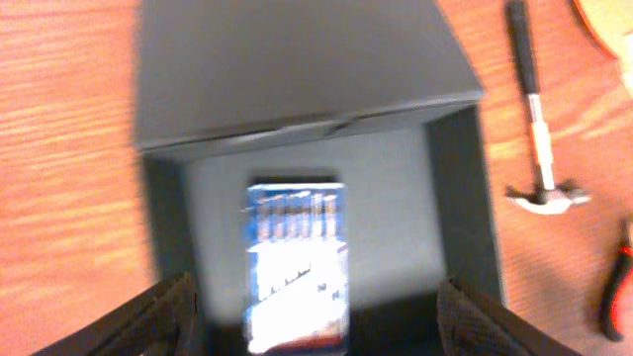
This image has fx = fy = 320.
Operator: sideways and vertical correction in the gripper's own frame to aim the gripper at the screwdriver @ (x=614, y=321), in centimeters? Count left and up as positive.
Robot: -25.8, -16.3
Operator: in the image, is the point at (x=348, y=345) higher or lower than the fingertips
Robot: lower
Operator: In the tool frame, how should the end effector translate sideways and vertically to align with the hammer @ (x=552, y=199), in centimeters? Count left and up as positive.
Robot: -19.8, -6.2
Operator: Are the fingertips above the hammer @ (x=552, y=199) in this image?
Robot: no
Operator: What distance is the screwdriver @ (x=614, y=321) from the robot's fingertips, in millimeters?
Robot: 330
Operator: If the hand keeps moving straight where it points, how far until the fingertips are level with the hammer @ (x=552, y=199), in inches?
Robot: 6.4
